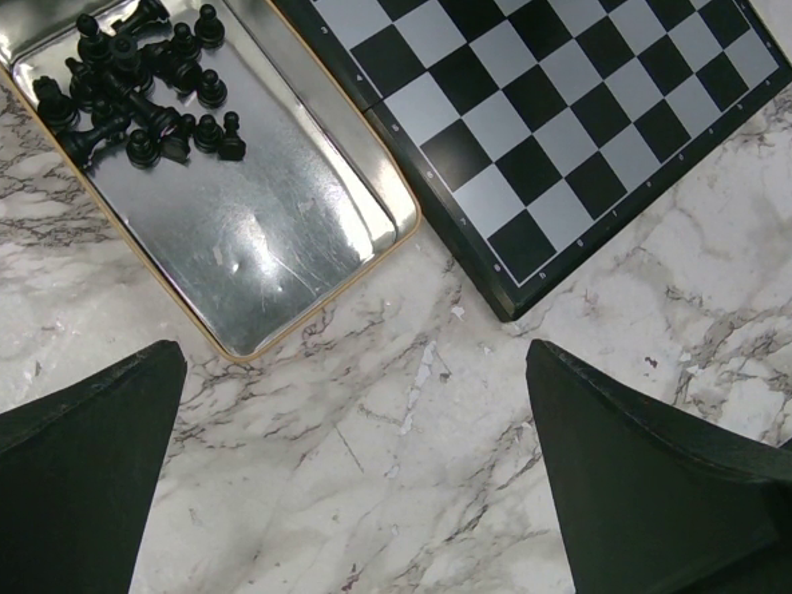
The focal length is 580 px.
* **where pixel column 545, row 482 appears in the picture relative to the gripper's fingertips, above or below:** Below
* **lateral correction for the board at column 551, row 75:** Right by 11.1 centimeters
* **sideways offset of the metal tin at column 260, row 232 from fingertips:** Left by 5.6 centimeters
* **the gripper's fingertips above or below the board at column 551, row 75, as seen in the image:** Below
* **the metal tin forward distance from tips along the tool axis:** 13.6 centimeters
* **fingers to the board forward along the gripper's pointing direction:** 23.3 centimeters
